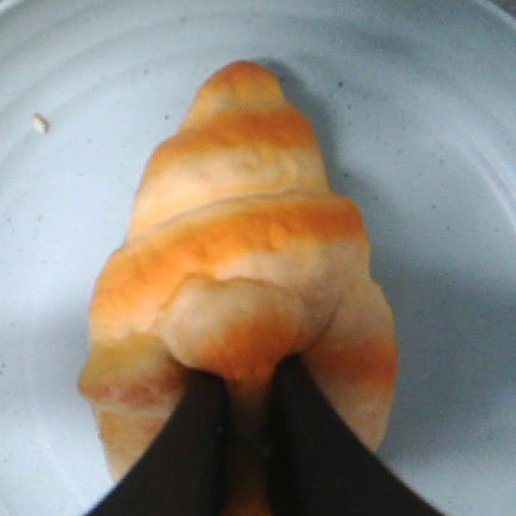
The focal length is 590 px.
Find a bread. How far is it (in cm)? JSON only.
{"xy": [238, 272], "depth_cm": 11.3}
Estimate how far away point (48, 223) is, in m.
0.155
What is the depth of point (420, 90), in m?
0.159
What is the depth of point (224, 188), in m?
0.124
